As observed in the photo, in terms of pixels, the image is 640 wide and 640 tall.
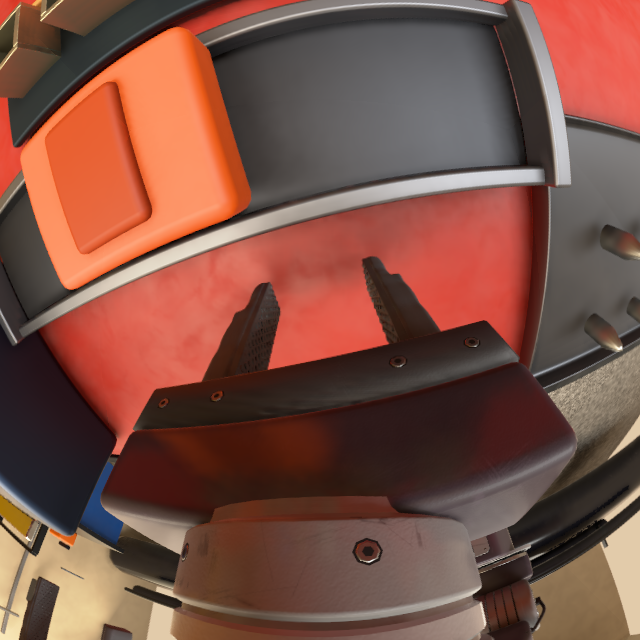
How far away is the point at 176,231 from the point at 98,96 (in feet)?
0.243

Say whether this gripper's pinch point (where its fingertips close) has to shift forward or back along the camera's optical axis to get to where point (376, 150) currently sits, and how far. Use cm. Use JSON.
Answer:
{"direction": "back", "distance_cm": 4.6}

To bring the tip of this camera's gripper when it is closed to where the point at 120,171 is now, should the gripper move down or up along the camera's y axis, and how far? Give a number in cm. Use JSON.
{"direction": "up", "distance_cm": 3.6}

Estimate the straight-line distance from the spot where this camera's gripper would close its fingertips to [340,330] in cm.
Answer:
5.6

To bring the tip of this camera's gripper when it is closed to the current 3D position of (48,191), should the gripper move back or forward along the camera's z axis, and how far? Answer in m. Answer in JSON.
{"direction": "back", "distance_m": 0.102}

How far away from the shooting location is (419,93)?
0.119 meters

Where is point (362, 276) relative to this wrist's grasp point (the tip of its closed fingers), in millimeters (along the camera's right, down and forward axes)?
(32, -10, 21)

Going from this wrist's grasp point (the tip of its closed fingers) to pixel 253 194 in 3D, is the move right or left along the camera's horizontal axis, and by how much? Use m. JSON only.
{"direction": "left", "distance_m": 0.039}

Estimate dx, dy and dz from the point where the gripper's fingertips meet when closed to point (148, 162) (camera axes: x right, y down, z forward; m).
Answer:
(-0.068, -0.040, -0.100)

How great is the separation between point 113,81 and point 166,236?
79mm

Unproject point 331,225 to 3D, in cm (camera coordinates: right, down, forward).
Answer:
(0.8, -6.5, 18.6)

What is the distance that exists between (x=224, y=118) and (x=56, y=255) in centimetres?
11.3

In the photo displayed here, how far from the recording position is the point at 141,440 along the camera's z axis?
6.2 centimetres

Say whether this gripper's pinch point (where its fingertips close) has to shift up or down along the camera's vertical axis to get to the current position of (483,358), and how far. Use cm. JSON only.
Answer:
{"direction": "down", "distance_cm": 3.2}

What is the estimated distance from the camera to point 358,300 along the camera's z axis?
0.215 metres

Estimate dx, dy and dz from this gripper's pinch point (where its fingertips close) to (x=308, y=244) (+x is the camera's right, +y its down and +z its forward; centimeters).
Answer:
(-0.8, -3.1, 0.8)

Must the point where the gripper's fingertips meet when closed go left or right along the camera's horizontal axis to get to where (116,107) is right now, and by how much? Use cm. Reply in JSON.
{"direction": "left", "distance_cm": 8.1}

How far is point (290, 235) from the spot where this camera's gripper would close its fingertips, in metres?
0.042

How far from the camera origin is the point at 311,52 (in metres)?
0.107

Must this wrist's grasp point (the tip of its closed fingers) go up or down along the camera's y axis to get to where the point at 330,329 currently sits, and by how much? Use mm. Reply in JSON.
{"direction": "down", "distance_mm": 30}
